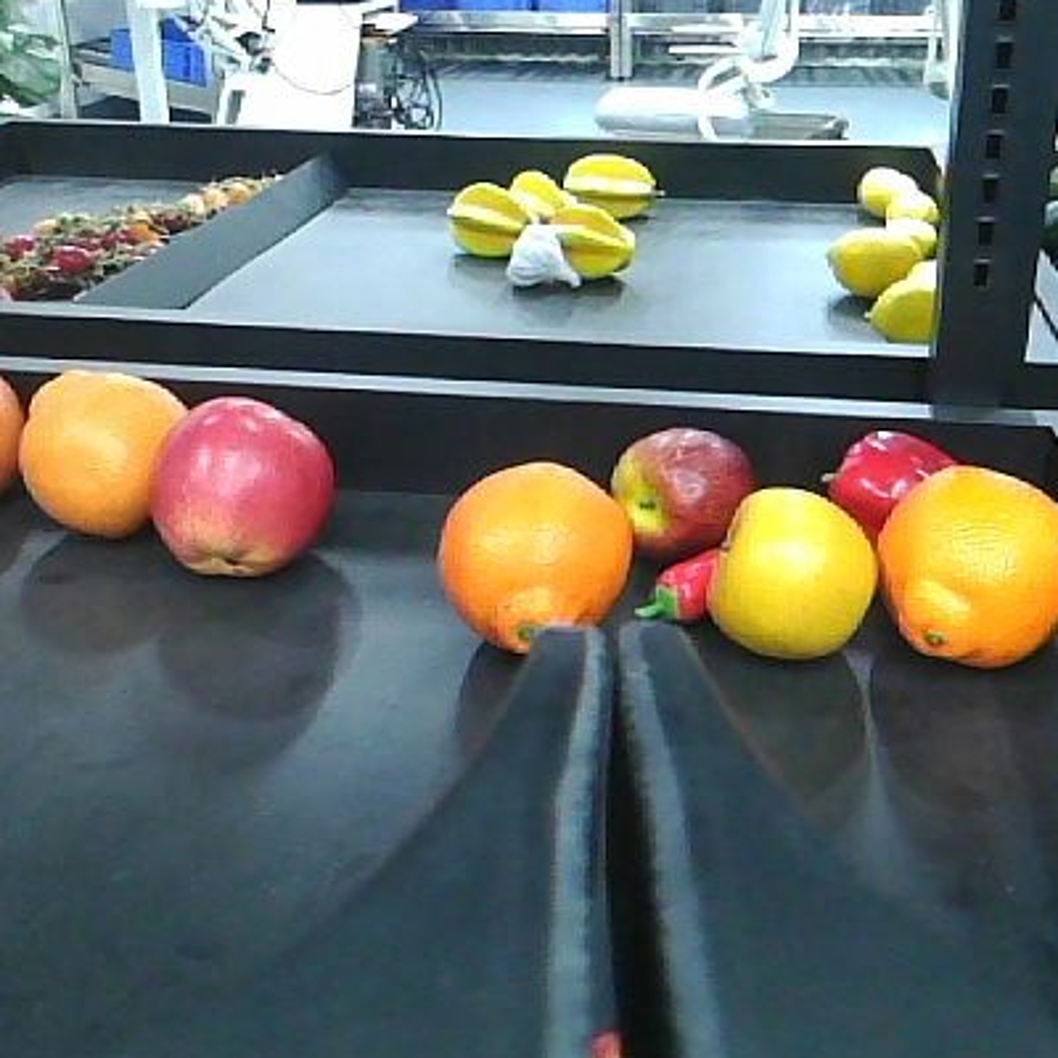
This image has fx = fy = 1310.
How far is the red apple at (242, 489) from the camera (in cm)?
68.8
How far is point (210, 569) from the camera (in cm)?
69.9
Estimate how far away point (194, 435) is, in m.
0.684
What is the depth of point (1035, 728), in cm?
58.8
